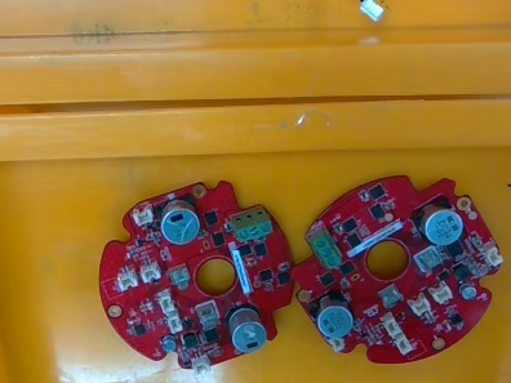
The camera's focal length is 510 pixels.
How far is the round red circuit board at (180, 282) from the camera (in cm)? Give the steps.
Physical size ≈ 9.1 cm
Edges: (108, 313), (285, 238)
Size in pixels = √((285 - 108)² + (313 - 238)²) = 192 px
Distance from the camera = focal length × physical size / size in pixels = 510 × 9.1 / 192 = 24.2 cm
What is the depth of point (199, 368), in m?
0.252
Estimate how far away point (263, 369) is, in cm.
27.0
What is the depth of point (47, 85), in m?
0.154
